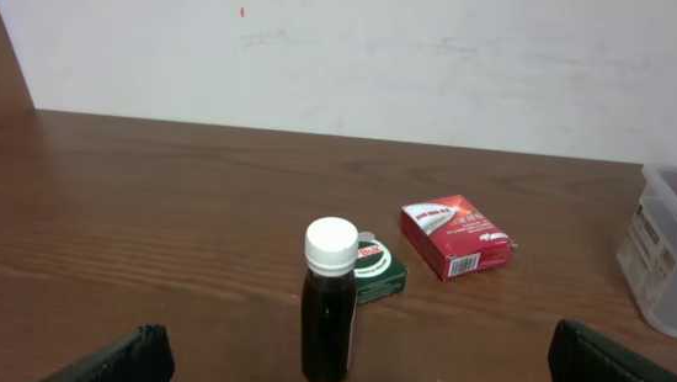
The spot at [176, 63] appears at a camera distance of 588 mm.
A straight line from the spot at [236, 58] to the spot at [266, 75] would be 47 mm long.
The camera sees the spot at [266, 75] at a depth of 582 mm.
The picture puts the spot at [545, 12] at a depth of 498 mm.
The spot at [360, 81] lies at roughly 571 mm from the camera.
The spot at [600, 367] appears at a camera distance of 73 mm.
